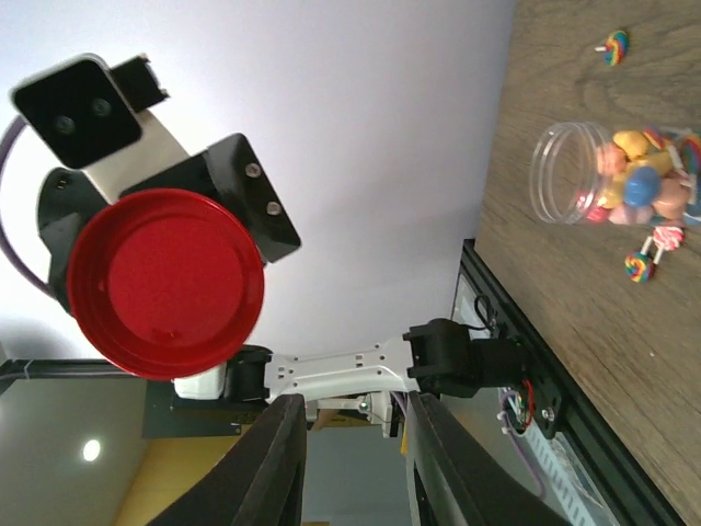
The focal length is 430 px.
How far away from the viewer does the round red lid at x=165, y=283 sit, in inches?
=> 6 inches
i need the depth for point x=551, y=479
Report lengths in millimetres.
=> 483 millimetres
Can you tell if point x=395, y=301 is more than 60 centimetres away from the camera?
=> Yes
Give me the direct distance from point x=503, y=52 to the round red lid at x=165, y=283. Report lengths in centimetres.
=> 69 centimetres
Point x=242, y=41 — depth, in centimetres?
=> 65 centimetres
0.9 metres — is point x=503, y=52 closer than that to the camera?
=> Yes
